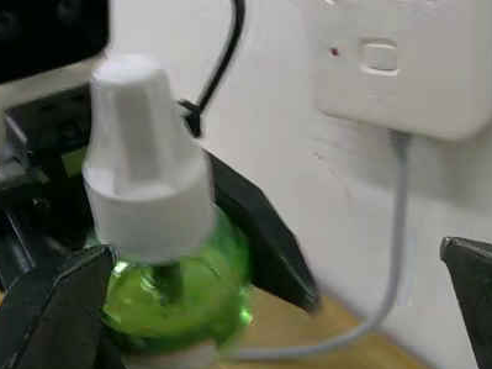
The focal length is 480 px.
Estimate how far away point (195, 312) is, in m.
0.121
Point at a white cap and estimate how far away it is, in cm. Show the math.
Pixel: (147, 177)
Edge pixels: (120, 57), (166, 261)
Apparent size = √((166 - 120)² + (261 - 57)²) = 209 px
True size ≈ 4.7 cm
Depth = focal length · true size / apparent size = 480 · 4.7 / 209 = 10.8 cm
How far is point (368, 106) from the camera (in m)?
0.233
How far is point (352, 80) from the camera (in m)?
0.233
